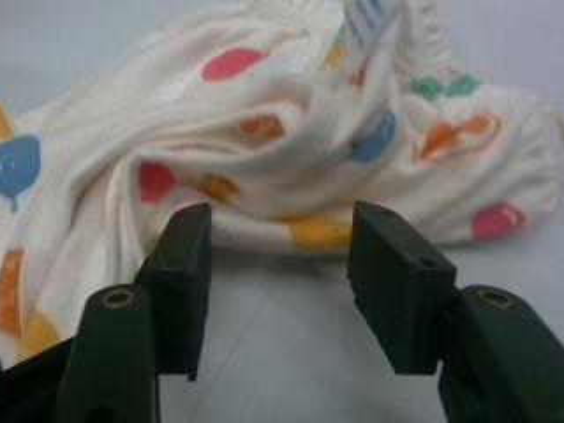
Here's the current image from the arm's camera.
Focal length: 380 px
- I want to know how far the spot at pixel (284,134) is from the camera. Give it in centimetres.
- approx. 10.1 centimetres
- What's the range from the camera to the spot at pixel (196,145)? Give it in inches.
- approx. 4.3 inches
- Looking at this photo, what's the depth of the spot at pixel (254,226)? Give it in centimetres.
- approx. 10.7 centimetres
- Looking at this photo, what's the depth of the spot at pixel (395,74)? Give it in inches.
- approx. 5.1 inches
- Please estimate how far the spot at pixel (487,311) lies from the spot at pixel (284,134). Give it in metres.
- approx. 0.060 metres
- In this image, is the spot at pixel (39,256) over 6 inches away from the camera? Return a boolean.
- false
